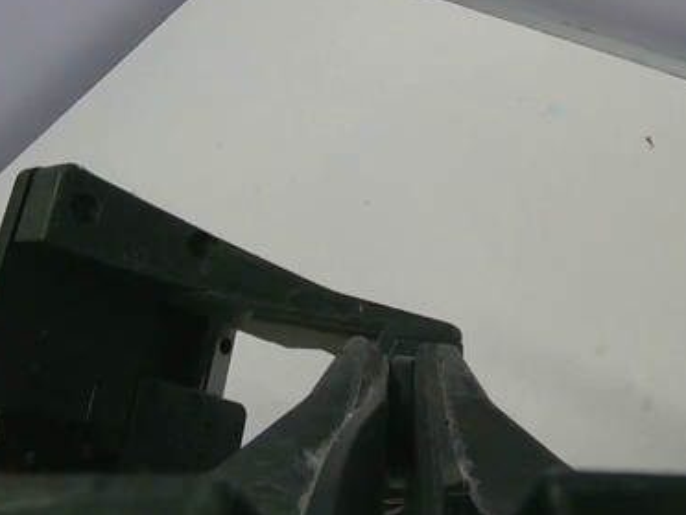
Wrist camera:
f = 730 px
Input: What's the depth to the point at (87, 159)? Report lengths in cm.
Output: 71.3 cm
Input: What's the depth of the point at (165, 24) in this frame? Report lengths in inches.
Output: 31.2 in
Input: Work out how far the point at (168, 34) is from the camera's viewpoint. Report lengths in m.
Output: 0.782 m
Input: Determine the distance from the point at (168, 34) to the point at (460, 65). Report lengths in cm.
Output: 32.7 cm
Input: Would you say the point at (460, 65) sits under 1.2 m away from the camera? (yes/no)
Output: Yes
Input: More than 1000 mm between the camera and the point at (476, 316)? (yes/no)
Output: No
